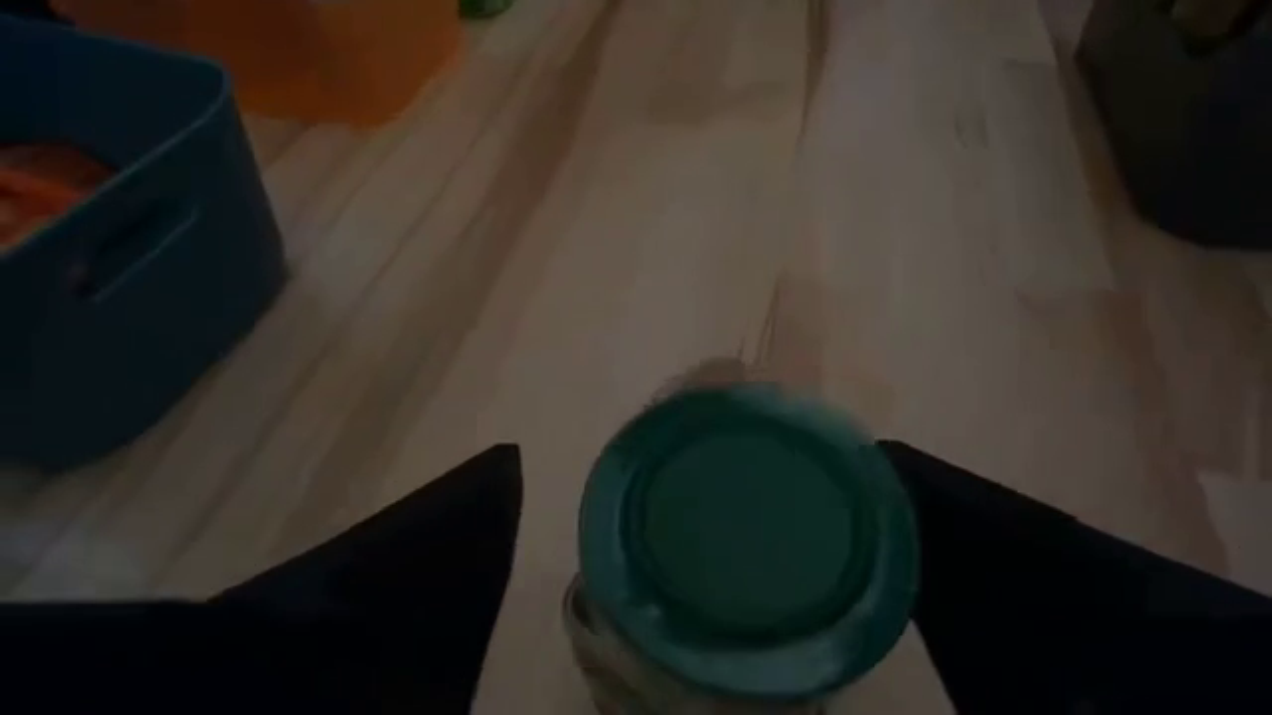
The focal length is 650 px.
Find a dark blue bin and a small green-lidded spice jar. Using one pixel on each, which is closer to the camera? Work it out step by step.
Dark blue bin: at (144, 281), depth ≈ 20.2 cm
Small green-lidded spice jar: at (740, 602), depth ≈ 8.5 cm
Depths: 8.5 < 20.2
Closer to the camera: small green-lidded spice jar
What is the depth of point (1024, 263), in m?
0.272
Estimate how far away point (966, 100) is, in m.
0.351
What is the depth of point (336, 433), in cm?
22.4
